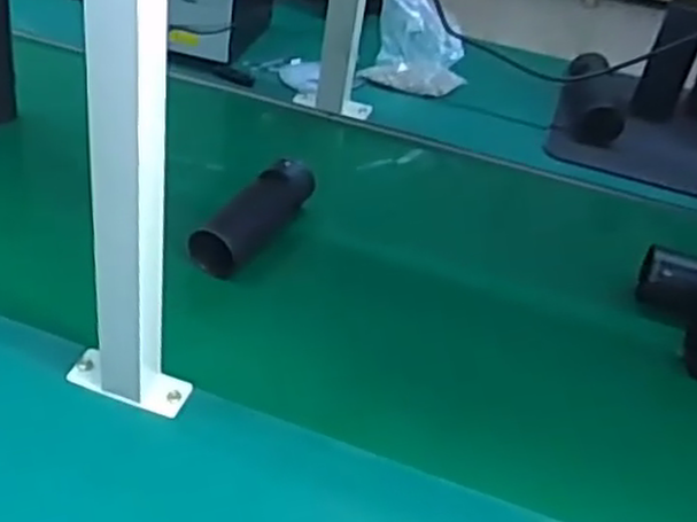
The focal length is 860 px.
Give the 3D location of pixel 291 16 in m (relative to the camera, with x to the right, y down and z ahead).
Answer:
(-0.088, -0.376, 1.307)

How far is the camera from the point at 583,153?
140.3cm

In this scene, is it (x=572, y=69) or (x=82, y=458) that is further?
(x=572, y=69)

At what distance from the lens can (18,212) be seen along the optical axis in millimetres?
1096

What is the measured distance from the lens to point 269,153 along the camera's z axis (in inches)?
49.55

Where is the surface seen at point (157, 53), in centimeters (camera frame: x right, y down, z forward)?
(-12.1, -13.2, 53.1)

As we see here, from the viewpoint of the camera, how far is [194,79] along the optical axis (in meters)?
1.226

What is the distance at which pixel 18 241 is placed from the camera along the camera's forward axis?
1108mm

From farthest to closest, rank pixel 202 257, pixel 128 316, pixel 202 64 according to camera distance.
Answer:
pixel 202 64, pixel 202 257, pixel 128 316

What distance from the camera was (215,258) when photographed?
0.839 meters

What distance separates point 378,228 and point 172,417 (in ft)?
2.327

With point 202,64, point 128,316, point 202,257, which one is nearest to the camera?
point 128,316

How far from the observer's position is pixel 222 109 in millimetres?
1247

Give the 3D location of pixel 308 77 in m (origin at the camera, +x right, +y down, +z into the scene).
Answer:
(-0.056, -0.255, 1.186)

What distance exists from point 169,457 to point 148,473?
2.0 cm

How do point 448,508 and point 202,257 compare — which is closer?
point 448,508

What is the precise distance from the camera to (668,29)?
3.965 feet

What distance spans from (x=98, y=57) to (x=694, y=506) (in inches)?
28.16

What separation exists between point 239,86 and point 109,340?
630mm

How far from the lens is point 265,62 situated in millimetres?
1245

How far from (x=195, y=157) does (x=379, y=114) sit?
29.3cm

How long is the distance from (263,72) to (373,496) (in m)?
0.749

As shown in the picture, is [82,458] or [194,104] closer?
[82,458]
